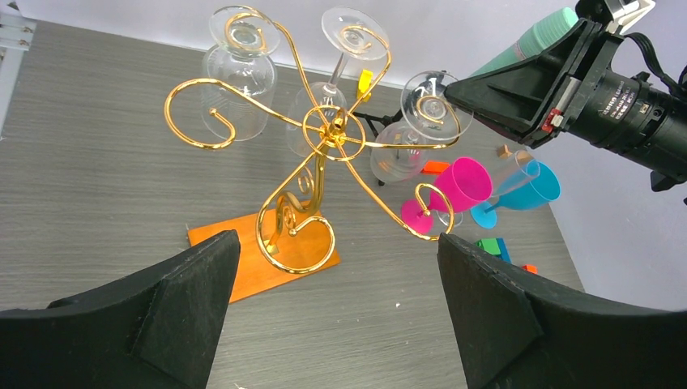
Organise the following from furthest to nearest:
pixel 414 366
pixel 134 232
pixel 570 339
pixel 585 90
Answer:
pixel 414 366 > pixel 134 232 > pixel 585 90 > pixel 570 339

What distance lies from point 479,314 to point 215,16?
0.29 metres

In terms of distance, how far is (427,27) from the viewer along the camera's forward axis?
0.75 m

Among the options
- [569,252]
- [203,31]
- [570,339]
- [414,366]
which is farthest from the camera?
[569,252]

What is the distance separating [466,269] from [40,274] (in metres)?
0.53

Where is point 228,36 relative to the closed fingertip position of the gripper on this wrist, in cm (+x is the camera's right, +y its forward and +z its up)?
(-8.7, 12.5, 14.3)

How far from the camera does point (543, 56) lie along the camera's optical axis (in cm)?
29.0

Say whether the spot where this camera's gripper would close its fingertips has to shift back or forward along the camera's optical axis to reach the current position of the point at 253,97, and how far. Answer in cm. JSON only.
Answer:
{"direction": "forward", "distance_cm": 16.0}

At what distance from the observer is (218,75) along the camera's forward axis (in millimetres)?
299

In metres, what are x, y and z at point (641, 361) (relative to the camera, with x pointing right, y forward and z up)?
(0.044, 0.052, -0.025)

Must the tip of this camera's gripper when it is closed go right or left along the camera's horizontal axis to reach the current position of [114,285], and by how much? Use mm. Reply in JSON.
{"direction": "left", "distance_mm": 55}

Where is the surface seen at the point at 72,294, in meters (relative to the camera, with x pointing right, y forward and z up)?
(-0.343, 0.438, -0.125)

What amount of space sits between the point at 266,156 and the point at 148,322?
0.57 metres

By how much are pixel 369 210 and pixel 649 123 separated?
1.481ft

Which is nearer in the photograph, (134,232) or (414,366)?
(134,232)

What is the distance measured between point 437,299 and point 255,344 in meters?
0.33

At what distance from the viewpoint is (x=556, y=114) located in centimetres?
27.6

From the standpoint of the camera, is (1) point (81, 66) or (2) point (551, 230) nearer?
(1) point (81, 66)

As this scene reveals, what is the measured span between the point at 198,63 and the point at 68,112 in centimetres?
23.4

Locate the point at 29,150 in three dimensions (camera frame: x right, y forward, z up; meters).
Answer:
(-0.444, 0.490, 0.064)

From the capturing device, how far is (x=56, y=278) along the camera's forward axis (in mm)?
439

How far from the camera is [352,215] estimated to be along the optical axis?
2.136ft

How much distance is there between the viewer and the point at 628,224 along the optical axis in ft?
2.52

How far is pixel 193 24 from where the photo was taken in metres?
0.65

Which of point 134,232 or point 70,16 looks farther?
point 70,16

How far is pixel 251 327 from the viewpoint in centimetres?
50.2

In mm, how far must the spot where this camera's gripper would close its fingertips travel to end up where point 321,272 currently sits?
445
